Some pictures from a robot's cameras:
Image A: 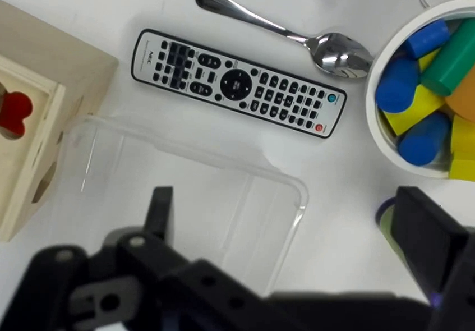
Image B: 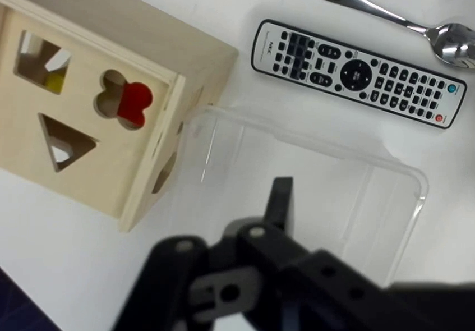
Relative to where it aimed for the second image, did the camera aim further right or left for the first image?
right
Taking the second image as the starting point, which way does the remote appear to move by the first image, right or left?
left
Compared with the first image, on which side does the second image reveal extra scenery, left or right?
left
